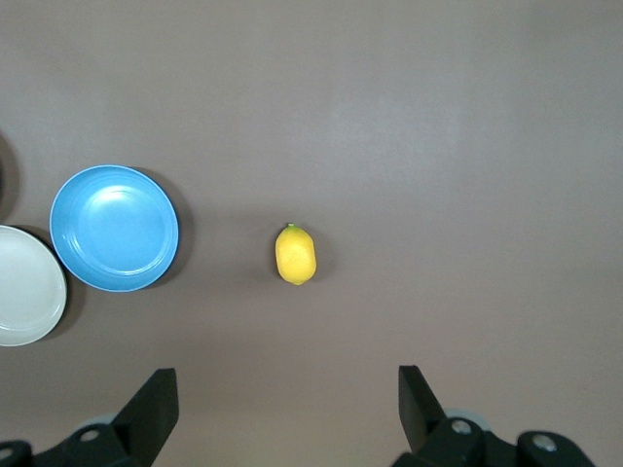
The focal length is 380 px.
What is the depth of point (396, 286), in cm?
61.5
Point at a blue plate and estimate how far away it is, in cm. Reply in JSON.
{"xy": [113, 227], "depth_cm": 59.4}
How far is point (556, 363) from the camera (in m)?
0.63
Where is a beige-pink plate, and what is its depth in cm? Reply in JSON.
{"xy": [24, 284], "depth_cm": 60.7}
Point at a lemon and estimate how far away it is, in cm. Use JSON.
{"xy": [297, 253], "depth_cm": 54.4}
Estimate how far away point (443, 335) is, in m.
0.63
